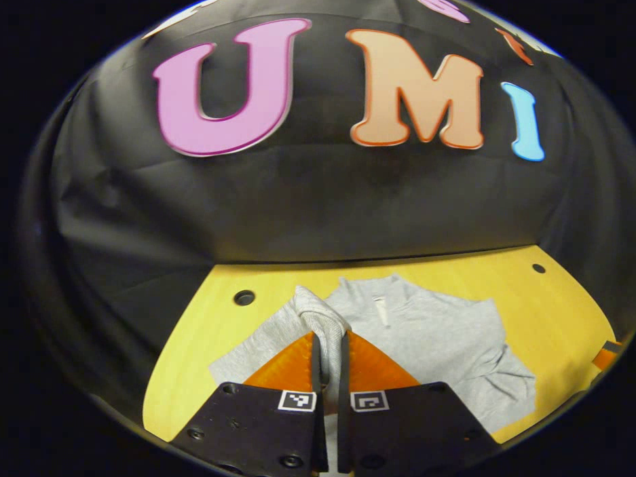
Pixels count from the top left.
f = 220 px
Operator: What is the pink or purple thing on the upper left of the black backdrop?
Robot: It is a large decorative letter U.
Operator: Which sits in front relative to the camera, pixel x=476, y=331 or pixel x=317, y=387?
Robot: pixel x=317, y=387
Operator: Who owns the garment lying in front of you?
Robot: I can't tell from the photo.
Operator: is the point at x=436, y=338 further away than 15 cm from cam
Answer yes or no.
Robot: yes
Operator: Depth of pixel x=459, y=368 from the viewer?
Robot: ~22.1 cm
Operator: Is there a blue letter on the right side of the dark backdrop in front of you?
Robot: Yes, there is a blue letter on the right side of the backdrop.
